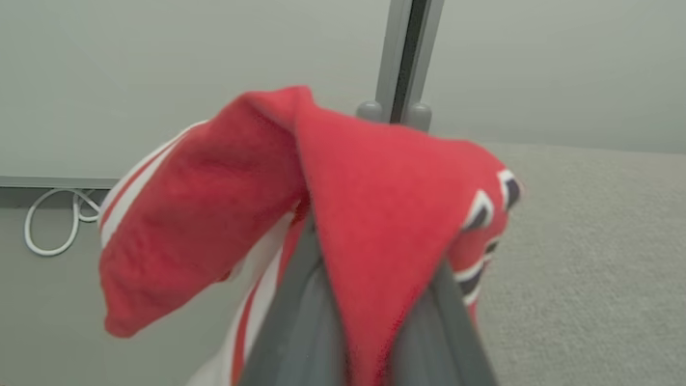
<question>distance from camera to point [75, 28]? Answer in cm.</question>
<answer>about 61.3 centimeters</answer>
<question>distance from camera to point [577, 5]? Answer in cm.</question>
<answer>about 63.8 centimeters</answer>
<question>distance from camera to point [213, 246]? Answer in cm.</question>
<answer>about 12.2 centimeters</answer>
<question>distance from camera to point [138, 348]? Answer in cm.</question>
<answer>about 64.3 centimeters</answer>
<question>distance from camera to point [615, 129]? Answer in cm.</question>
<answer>about 78.9 centimeters</answer>
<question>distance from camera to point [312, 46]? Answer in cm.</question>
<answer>about 65.4 centimeters</answer>
